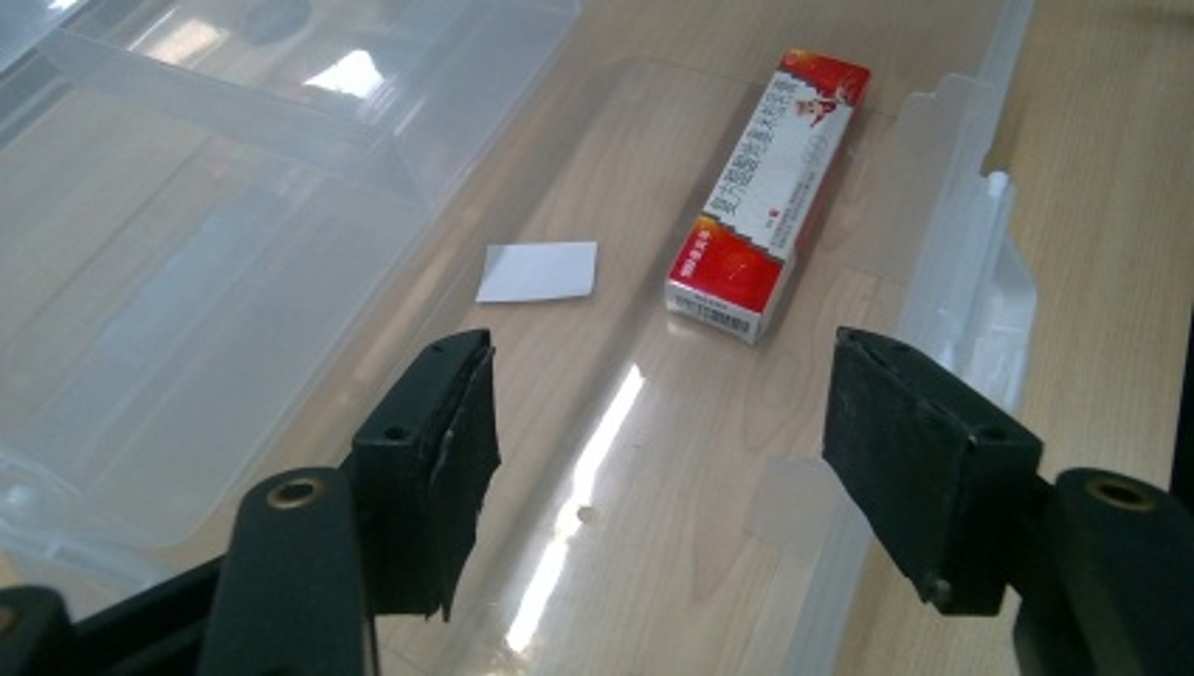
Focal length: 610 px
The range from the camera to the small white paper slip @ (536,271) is 28 centimeters.
